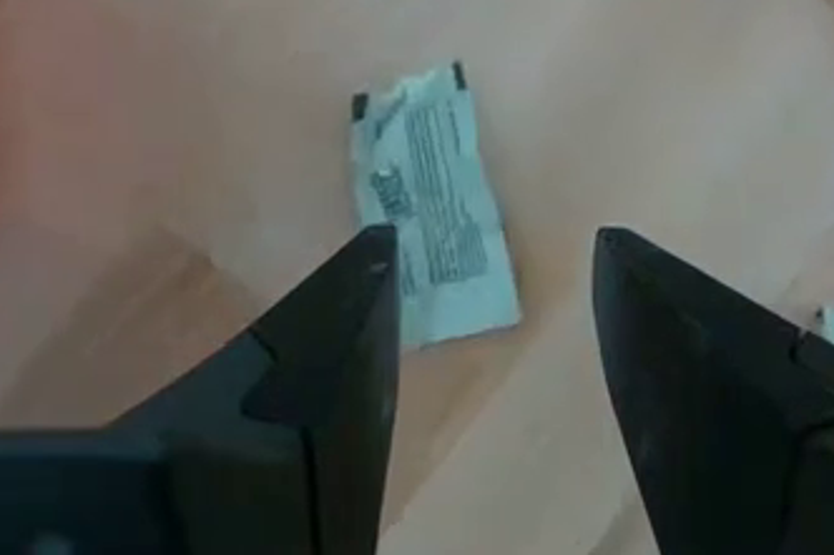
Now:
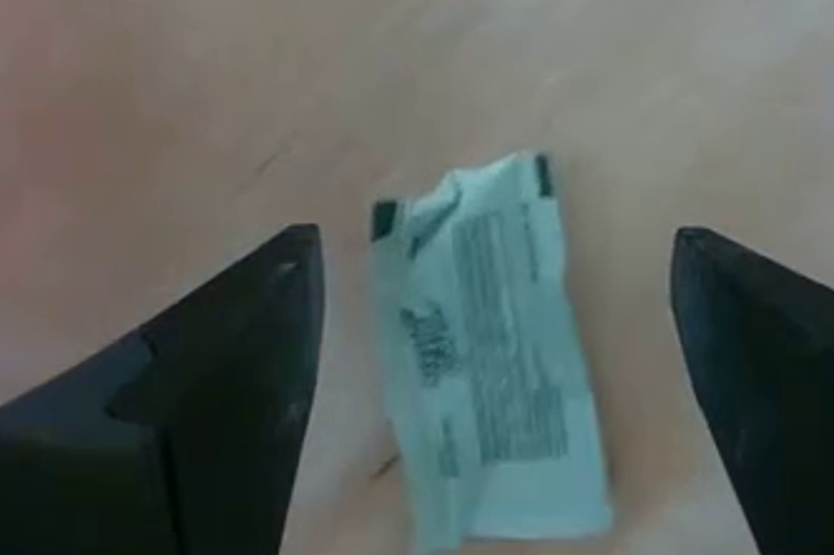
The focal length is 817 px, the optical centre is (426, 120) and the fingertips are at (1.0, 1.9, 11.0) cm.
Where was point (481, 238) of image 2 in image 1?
[423, 123]
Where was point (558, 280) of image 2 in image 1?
[474, 150]
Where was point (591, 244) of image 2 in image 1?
[494, 123]
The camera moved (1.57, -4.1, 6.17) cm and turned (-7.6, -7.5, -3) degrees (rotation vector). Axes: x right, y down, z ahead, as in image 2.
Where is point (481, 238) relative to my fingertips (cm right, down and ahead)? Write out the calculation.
In image 1: (423, 123)
Lens distortion: small
Without the rotation = (423, 123) rotated by (7.6, 7.5, 3) degrees = (534, 16)
Shift in y = 16 - 238 = -222 px
Pixels from centre = 16 - 120 = -104 px
Depth = (focal length * move down - pixels from centre * move ahead) / shift = (817 * (-4.1) - (-104) * 6.17) / (-222) = (-3349.7 - (-641.68)) / (-222) = -2708.02 / (-222) = 12.2 cm
Right of the camera = (x - centre x) * depth / focal length = (481 - 426) * 12.2 / 817 = 0.8 cm
Down from the camera = (y - centre y) * depth / focal length = (238 - 120) * 12.2 / 817 = 1.8 cm
From the fingertips = (right, down, depth) - fingertips = (0.8, 1.8, 12.2) - (1.0, 1.9, 11.0) = (-0.2, -0.1, 1.2) cm
Is that point where the fingertips would close? maybe
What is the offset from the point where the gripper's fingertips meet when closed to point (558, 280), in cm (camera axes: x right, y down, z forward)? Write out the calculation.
In image 1: (474, 150)
Lens distortion: small
Without the rotation = (474, 150) rotated by (7.6, 7.5, 3) degrees = (584, 46)
Shift in y = 46 - 280 = -234 px
Pixels from centre = 46 - 120 = -74 px
Depth = (focal length * move down - pixels from centre * move ahead) / shift = (817 * (-4.1) - (-74) * 6.17) / (-234) = (-3349.7 - (-456.58)) / (-234) = -2893.12 / (-234) = 12.4 cm
Right of the camera = (x - centre x) * depth / focal length = (558 - 426) * 12.4 / 817 = 2.0 cm
Down from the camera = (y - centre y) * depth / focal length = (280 - 120) * 12.4 / 817 = 2.4 cm
From the fingertips = (right, down, depth) - fingertips = (2.0, 2.4, 12.4) - (1.0, 1.9, 11.0) = (1.0, 0.5, 1.4) cm
Is that point where the fingertips would close? maybe
